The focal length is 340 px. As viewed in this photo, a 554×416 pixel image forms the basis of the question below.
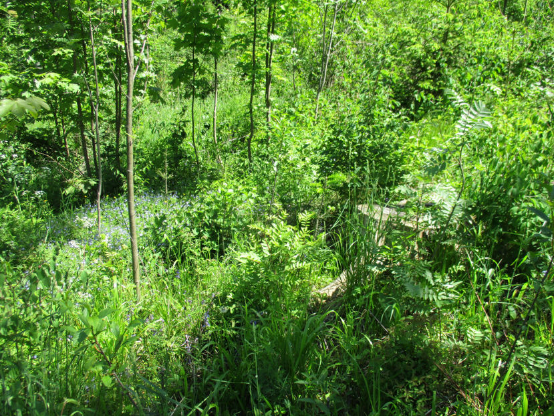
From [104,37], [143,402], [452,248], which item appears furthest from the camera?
[104,37]

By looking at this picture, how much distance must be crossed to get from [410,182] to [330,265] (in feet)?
2.80

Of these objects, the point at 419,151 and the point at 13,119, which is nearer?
the point at 13,119

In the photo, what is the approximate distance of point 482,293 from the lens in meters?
2.09

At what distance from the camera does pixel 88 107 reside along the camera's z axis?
4.85m

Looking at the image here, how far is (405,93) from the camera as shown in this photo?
19.8 feet

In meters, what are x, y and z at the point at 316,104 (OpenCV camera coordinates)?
(0.61, -1.60, 5.33)

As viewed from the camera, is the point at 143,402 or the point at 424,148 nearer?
the point at 143,402

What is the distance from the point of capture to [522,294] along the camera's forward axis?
2014mm

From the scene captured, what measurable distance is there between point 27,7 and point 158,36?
6.33 meters

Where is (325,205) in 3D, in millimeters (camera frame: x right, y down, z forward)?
(494, -24, 3479)

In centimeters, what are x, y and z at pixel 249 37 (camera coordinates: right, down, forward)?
(-37, -228, 461)

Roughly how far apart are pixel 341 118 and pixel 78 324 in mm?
3176

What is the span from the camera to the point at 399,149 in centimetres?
358

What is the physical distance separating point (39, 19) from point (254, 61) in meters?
2.53

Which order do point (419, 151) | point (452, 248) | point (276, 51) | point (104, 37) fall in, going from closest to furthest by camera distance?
point (452, 248)
point (104, 37)
point (419, 151)
point (276, 51)

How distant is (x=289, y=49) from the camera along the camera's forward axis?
5.51m

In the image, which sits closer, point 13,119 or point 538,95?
point 13,119

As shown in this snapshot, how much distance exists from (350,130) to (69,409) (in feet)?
10.3

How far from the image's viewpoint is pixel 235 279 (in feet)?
7.91

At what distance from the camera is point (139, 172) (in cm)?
504

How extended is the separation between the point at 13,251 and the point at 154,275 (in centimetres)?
137

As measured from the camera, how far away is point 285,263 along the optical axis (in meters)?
2.29
